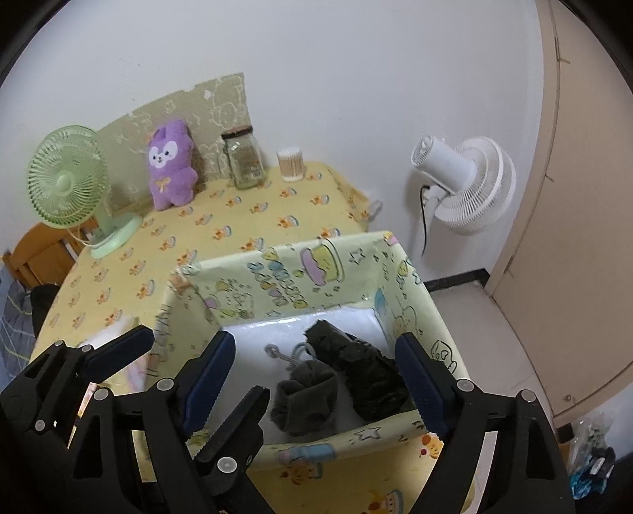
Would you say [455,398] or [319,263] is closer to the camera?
[455,398]

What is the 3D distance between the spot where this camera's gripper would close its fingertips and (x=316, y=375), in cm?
4.7

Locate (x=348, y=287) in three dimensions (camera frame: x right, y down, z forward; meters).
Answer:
(0.032, 0.015, 0.229)

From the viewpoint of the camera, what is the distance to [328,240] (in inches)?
7.80

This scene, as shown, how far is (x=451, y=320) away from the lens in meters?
1.04

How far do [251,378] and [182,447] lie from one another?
174 millimetres

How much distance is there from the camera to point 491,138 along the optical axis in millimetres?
590

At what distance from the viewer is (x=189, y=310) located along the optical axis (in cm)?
19.2

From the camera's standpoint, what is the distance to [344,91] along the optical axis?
1.619 ft

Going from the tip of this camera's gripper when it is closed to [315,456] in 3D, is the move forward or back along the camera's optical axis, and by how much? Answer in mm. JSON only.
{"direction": "back", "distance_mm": 40}

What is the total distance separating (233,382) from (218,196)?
1.467 ft

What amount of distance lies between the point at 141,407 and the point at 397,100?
0.74 m

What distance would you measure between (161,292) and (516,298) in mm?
1350

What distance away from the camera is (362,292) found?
0.24 m

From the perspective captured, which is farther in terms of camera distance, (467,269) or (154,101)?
(467,269)

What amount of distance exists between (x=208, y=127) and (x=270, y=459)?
2.189ft

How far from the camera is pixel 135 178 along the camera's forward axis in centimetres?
53.8

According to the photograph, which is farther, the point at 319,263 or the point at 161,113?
the point at 161,113

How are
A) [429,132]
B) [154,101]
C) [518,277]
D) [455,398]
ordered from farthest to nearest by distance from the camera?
[518,277] > [429,132] > [154,101] > [455,398]

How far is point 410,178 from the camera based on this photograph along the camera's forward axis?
2.286 feet

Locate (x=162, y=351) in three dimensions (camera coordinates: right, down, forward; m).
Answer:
(-0.107, 0.057, 0.142)

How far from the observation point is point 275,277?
0.21 meters

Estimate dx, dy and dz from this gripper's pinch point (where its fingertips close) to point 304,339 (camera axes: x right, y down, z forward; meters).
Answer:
(-0.011, 0.030, 0.103)

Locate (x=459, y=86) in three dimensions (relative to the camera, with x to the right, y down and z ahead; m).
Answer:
(0.435, -0.554, 0.474)

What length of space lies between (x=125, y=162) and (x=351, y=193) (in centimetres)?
68.1

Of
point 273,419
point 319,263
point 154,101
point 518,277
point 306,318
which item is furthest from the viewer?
point 518,277

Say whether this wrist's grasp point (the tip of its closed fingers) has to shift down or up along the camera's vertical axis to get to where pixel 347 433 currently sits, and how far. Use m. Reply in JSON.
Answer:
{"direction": "down", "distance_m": 0.047}
